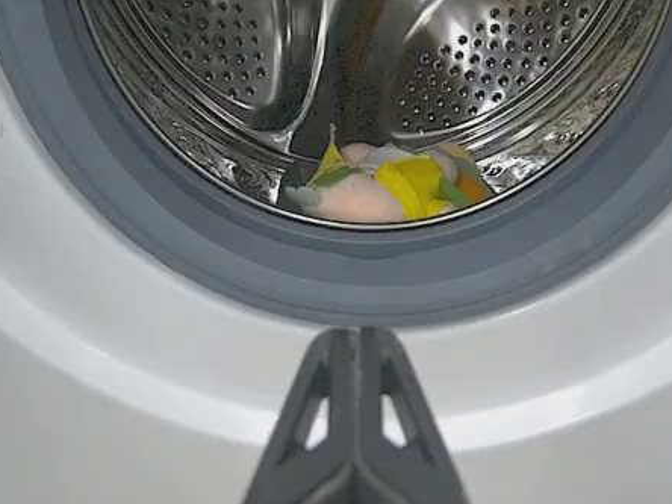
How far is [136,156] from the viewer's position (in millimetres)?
395

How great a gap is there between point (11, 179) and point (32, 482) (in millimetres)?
197

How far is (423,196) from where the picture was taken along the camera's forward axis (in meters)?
0.47

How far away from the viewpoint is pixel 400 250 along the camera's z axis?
450mm

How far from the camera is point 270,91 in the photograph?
17.02 inches

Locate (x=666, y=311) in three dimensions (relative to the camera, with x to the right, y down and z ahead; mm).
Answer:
(178, 32, 391)

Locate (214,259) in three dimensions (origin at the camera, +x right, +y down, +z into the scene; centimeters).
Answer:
(-6.3, 0.5, 38.6)

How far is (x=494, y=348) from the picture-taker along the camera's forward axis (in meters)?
0.41

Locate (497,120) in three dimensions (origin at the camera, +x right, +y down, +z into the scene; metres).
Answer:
(0.092, -0.075, 0.431)

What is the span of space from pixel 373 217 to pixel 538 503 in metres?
0.21

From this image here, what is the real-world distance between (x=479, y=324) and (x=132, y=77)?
0.23 m

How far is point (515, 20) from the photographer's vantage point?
40.1cm

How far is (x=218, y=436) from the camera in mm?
425

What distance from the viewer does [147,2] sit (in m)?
0.39

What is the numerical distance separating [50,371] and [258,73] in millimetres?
199

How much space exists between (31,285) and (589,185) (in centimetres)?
29.7

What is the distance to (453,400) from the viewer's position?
42.7 centimetres

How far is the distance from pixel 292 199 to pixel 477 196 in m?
0.11
